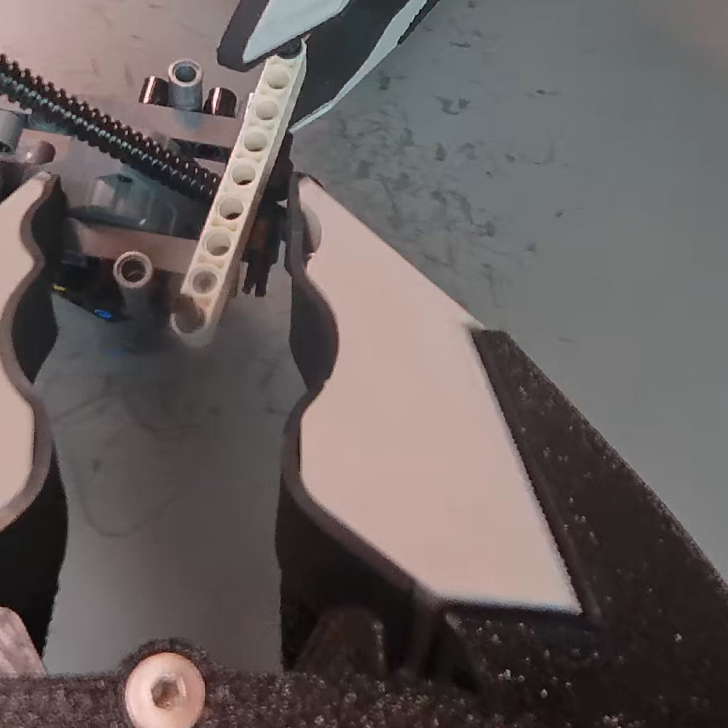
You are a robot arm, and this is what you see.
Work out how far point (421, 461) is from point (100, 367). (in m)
0.121 metres

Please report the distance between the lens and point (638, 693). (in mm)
68 millimetres

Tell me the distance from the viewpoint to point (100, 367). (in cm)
17.5 centimetres

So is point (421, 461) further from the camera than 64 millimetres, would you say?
yes

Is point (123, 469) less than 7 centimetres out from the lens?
no

